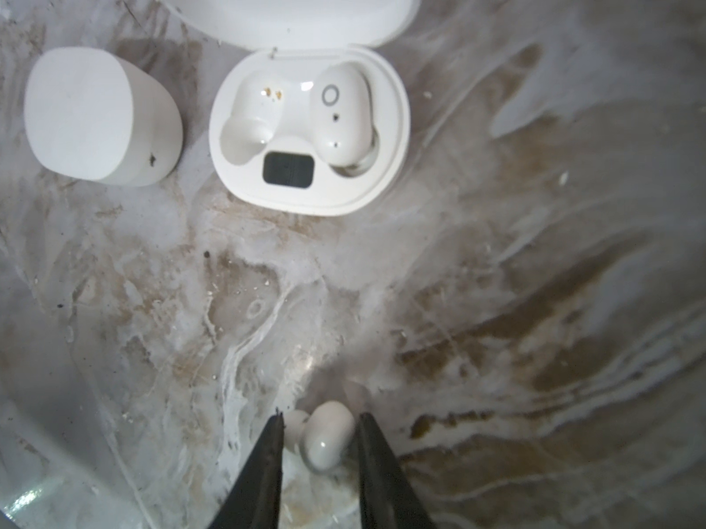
**Does the width of the earbud seen at (340, 100) exceed 3.6 centimetres? Write 1 for yes and 0 for no.**
0

**Estimate depth: the charging case seen at (302, 37).**
7.8 centimetres

